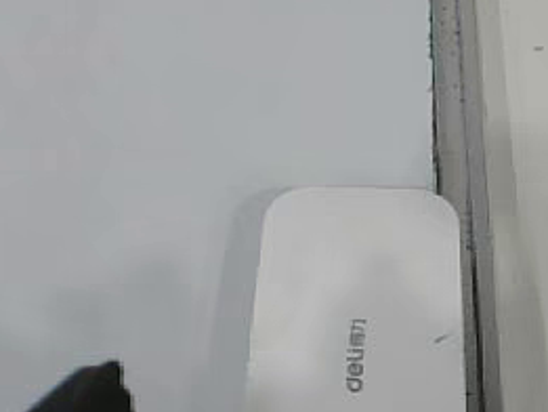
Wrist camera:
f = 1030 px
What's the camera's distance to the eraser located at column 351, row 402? Approximately 28.2 centimetres.
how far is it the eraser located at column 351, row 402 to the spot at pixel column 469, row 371 Approximately 5.2 centimetres.
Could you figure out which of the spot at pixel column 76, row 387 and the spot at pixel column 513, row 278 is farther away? The spot at pixel column 513, row 278.
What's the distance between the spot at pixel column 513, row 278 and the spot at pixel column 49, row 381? Approximately 15.3 centimetres.
